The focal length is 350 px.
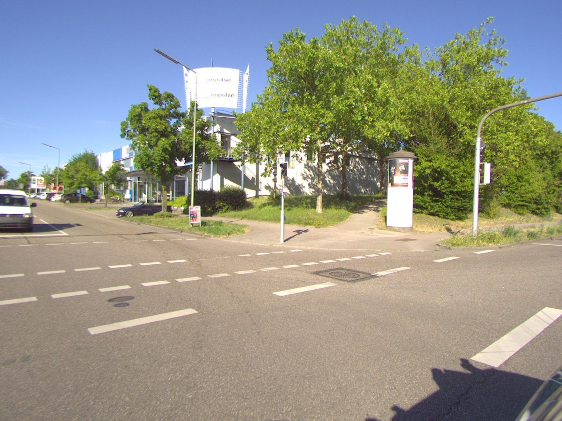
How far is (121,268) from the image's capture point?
795 centimetres

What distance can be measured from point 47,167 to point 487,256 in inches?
3522

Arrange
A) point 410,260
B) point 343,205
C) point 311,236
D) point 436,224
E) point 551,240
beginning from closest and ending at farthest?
point 410,260
point 311,236
point 551,240
point 436,224
point 343,205

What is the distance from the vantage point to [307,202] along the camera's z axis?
2924 centimetres

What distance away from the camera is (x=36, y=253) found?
954 cm

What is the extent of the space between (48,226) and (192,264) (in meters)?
13.4

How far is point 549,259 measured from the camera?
10.4 metres

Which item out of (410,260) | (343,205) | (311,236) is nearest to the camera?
(410,260)

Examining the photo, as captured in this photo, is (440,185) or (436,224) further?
(440,185)

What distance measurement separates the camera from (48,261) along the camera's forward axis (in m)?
8.58

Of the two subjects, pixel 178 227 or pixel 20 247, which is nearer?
pixel 20 247

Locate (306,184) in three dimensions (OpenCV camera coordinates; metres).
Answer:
(3.41, -3.51, 47.65)

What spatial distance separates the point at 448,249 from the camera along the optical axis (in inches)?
493

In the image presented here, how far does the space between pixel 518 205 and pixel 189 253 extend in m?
35.3

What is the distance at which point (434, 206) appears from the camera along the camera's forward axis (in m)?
23.2

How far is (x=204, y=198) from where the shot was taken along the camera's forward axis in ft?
101

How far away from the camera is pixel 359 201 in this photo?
33.7 meters

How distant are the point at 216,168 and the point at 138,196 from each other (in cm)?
1819

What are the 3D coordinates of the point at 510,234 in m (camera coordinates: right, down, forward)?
(9.96, 1.00, 15.16)

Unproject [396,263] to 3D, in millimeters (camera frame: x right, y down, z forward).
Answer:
(3098, 1376, 9434)

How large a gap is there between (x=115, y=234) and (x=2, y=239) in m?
4.15

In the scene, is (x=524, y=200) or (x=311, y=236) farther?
(x=524, y=200)

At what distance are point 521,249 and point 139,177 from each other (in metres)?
48.4
